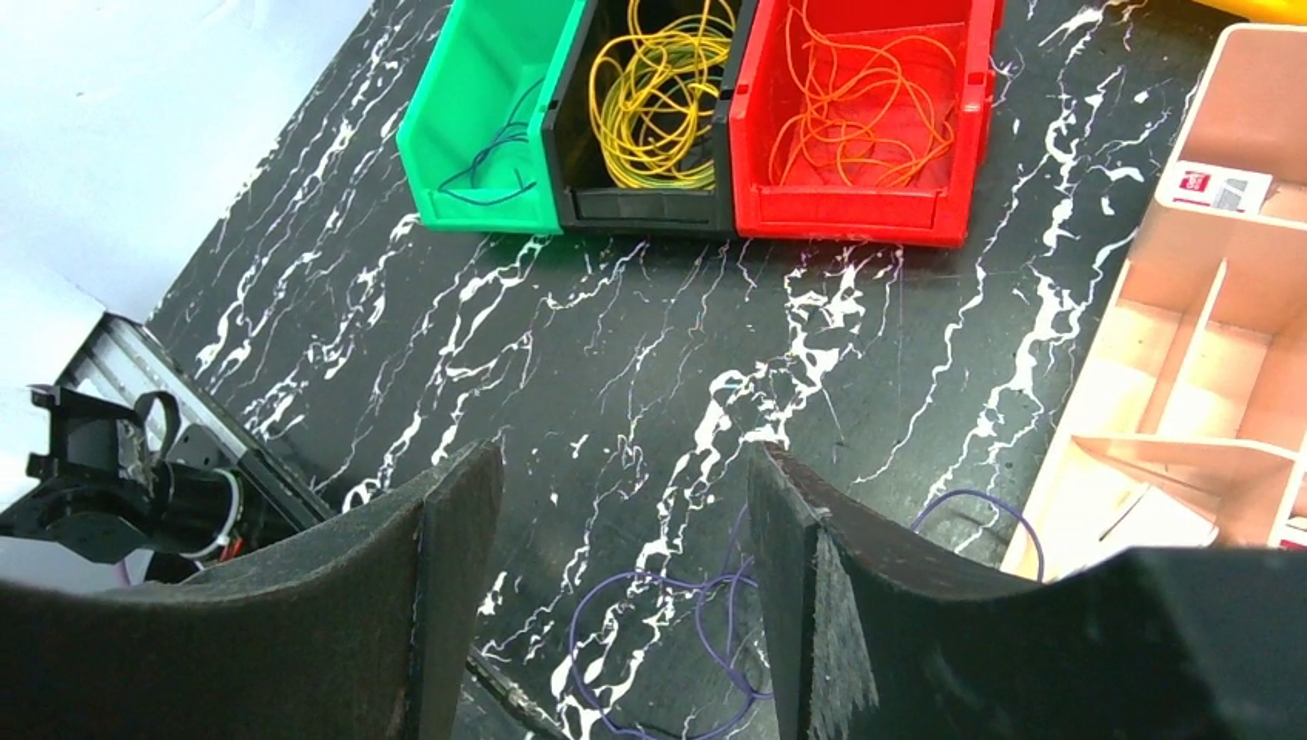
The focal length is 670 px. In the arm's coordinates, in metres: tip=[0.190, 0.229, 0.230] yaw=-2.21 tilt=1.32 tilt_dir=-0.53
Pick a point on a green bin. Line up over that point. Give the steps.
Green bin: at (478, 110)
Where the gripper would land: (812, 576)
Offset right in the picture ~ -0.205 m
Offset up in the picture ~ 0.352 m
Picture right, in the arm's axes = (cos(yaw), sin(yaw)) = (cos(-2.21), sin(-2.21)) = (-0.597, -0.803)
Picture up, in the arm's axes = (-sin(yaw), cos(yaw)) = (0.803, -0.597)
Move = offset right * picture right + offset up * picture up = -0.205 * (-0.597, -0.803) + 0.352 * (0.803, -0.597) = (0.405, -0.046) m
Goal = tip + move = (0.190, 0.229) + (0.405, -0.046) = (0.595, 0.183) m
Length of the move = sqrt(0.405**2 + (-0.046)**2) = 0.408 m
Lined up before moving (within 0.02 m)? 0.408 >= 0.02, so no
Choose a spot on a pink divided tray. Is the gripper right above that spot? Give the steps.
Pink divided tray: at (1202, 309)
Where the gripper would land: (812, 576)
Offset right in the picture ~ 0.170 m
Offset up in the picture ~ 0.079 m
Picture right, in the arm's axes = (cos(yaw), sin(yaw)) = (cos(-2.21), sin(-2.21)) = (-0.597, -0.803)
Picture up, in the arm's axes = (-sin(yaw), cos(yaw)) = (0.803, -0.597)
Move = offset right * picture right + offset up * picture up = 0.170 * (-0.597, -0.803) + 0.079 * (0.803, -0.597) = (-0.038, -0.184) m
Goal = tip + move = (0.190, 0.229) + (-0.038, -0.184) = (0.152, 0.045) m
Length of the move = sqrt((-0.038)**2 + (-0.184)**2) = 0.188 m
Lined up (within 0.02 m)? 0.188 >= 0.02, so no
